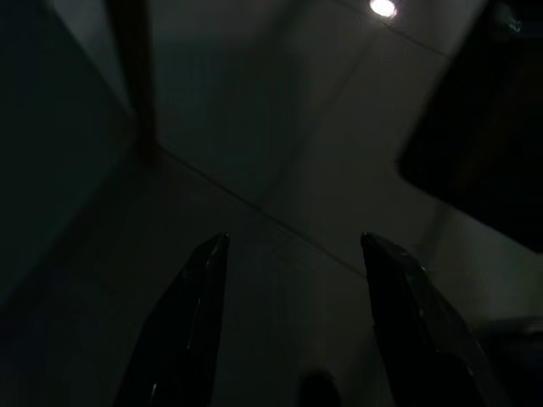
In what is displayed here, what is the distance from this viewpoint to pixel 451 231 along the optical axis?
2.482 ft

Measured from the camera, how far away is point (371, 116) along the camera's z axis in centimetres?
82.1

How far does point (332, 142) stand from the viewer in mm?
804

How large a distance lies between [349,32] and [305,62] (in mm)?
152

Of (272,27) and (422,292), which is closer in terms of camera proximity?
(422,292)

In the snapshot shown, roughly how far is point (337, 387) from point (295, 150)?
513mm

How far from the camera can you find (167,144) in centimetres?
80.1

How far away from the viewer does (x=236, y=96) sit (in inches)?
32.39

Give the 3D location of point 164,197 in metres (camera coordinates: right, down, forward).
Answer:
(-0.248, -0.015, 0.780)

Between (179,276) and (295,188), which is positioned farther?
(295,188)

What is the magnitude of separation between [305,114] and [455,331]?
0.79 metres

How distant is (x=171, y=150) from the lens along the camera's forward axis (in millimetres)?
798

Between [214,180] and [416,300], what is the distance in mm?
725

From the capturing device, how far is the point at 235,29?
33.98 inches

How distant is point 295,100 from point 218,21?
0.30 metres

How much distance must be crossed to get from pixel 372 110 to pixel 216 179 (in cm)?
41.7

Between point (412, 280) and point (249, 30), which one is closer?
point (412, 280)

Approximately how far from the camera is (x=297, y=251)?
0.73 m

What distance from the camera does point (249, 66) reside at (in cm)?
84.1

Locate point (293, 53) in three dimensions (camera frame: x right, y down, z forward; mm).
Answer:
(57, -385, 854)

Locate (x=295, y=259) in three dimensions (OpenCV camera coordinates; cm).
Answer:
(5.3, 11.9, 72.1)
